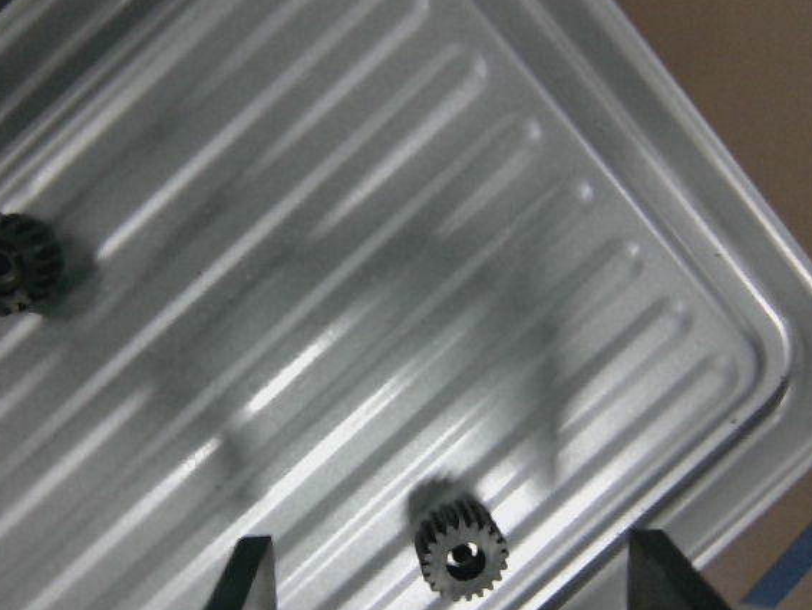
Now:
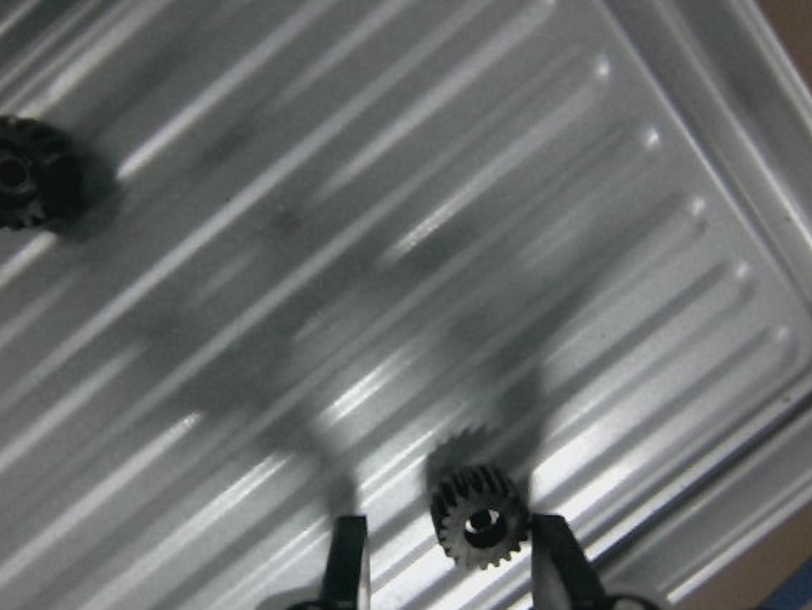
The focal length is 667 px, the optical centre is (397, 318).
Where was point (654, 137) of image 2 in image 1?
[588, 190]
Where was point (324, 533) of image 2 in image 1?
[307, 577]
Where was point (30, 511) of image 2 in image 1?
[29, 576]
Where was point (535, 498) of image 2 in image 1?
[506, 530]
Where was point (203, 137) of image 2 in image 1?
[173, 217]
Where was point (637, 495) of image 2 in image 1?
[601, 521]
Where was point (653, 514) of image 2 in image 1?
[618, 538]
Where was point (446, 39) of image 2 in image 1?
[391, 116]
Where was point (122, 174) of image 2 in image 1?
[101, 257]
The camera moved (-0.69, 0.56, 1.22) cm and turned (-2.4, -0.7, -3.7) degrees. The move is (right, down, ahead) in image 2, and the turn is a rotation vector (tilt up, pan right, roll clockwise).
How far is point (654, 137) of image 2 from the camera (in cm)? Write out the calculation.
Same point in image 1: (588, 190)
Lens distortion: small
With the camera's turn undone = (588, 190) rotated by (2.4, 0.7, 3.7) degrees = (607, 173)
Disparity in x = 607 - 654 = -47 px
Pixels from centre = 607 - 397 = 210 px
Depth = (focal length × move right - pixels from centre × move ahead) / disparity = (667 × (-0.69) - 210 × 1.22) / (-47) = (-460.23 - 256.2) / (-47) = -716.43 / (-47) = 15.2 cm
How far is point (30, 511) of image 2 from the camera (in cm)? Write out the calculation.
Same point in image 1: (29, 576)
Lens distortion: small
With the camera's turn undone = (29, 576) rotated by (2.4, 0.7, 3.7) degrees = (30, 519)
Disparity in y = 519 - 511 = 8 px, too small to triangulate
Depth by eye ≈ 15.6 cm
